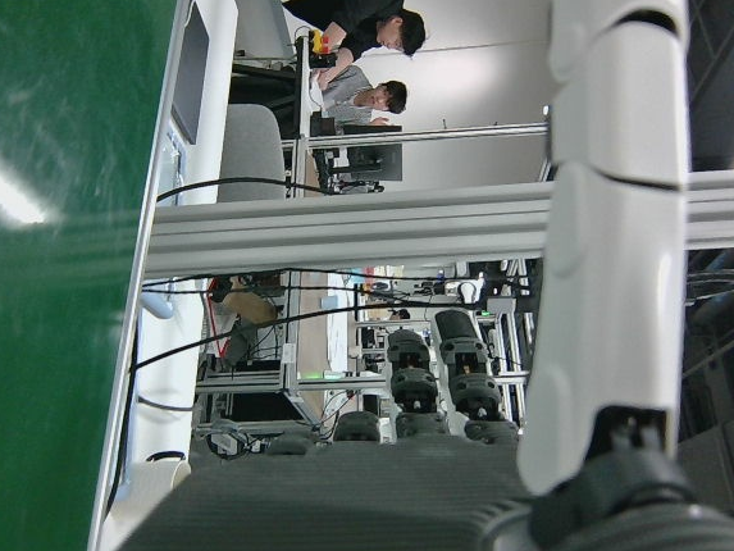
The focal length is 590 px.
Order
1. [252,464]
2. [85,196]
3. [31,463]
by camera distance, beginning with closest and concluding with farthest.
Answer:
[252,464]
[31,463]
[85,196]

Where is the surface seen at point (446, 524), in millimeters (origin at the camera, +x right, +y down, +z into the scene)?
(10, 31, 75)

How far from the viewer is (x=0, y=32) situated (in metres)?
0.245

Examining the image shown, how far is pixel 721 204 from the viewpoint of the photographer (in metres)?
0.499

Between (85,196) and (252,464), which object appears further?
(85,196)

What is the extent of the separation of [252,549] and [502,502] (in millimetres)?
33

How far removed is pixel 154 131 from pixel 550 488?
0.392 m

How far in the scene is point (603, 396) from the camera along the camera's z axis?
0.065 meters

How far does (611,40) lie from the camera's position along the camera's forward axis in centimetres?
7.3

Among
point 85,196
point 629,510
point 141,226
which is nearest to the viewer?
point 629,510

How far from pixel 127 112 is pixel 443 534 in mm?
354

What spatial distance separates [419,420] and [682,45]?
0.147m

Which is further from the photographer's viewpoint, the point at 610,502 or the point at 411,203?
the point at 411,203

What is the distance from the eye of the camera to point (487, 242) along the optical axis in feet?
1.680

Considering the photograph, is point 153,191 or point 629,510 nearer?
point 629,510

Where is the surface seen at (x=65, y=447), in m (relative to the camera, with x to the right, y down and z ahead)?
(-0.141, 0.081, 0.275)

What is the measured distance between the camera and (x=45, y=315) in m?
0.264

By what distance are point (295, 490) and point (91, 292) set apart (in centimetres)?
26.1

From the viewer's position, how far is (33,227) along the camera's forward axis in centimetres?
26.0

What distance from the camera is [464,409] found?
20.5 centimetres

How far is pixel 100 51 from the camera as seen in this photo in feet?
1.086

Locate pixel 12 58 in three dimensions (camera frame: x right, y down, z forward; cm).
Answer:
(-15.2, -9.3, 25.1)
